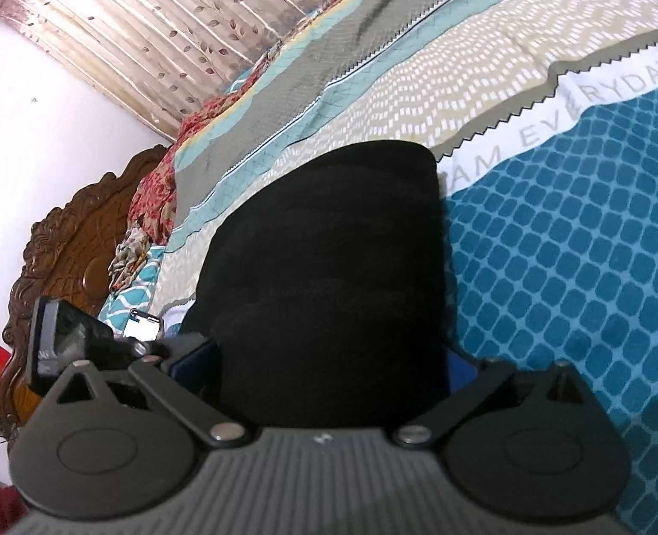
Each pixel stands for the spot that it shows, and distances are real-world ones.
Measured point to point, the point at (378, 389) and the point at (580, 198) are 12.3 centimetres apart.
Checking the point at (466, 250) against the point at (378, 389), the one with less depth is the point at (378, 389).
The Euclidean distance from the point at (460, 298) to the point at (179, 80) measures 161.3 centimetres.
